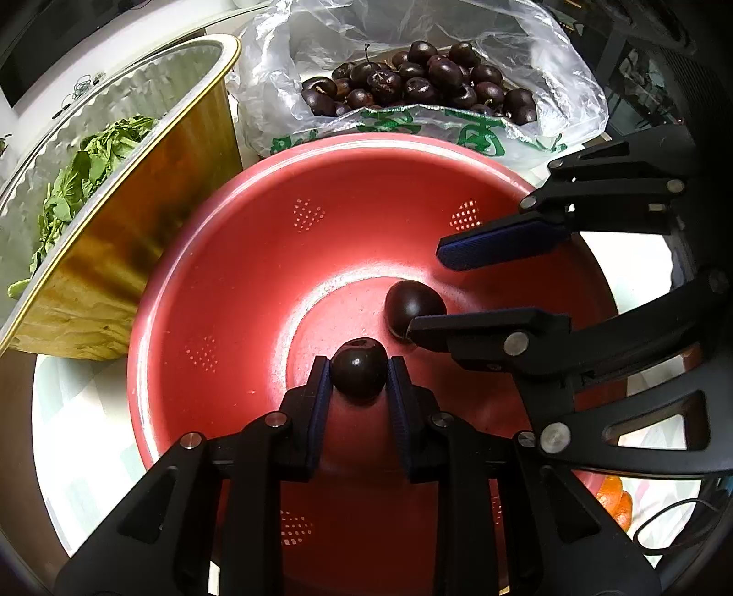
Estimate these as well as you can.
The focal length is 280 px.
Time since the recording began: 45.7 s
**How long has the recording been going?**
45.7 seconds

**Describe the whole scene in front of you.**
A large bowl with small drainage holes holds two dark round fruits, with black gripper jaws reaching in from the bottom and the right. Behind it is a clear plastic bag of similar dark fruits. To the left stands a shiny metallic container with leafy greens inside.

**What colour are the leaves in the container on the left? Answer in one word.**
Green

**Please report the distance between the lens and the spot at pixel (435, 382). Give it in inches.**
5.1 inches.

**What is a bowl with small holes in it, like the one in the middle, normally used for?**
Rinsing and draining food

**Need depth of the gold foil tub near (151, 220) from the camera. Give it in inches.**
3.3 inches.

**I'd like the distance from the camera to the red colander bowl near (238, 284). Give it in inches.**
4.6 inches.

